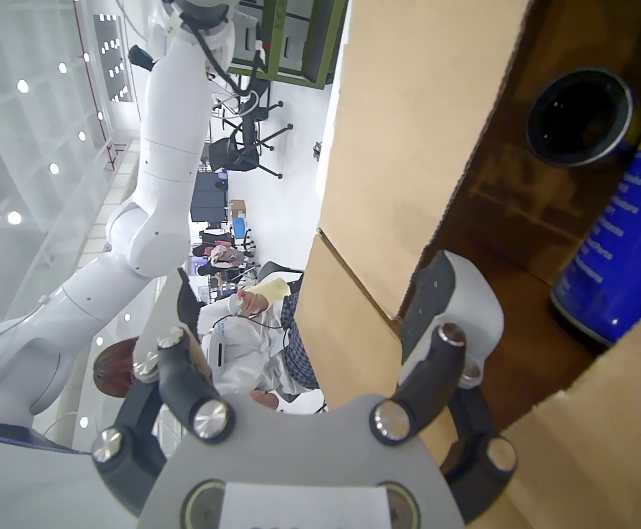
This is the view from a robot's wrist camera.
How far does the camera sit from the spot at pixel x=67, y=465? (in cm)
Somewhere near 24.2 centimeters.
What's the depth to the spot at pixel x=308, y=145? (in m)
Approximately 2.081 meters.
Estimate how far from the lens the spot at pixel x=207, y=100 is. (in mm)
About 329 millimeters from the camera.
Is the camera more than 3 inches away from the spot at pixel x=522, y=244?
yes
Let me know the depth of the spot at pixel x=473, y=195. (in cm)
22.6 centimeters or so.
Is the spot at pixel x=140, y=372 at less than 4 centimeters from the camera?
no
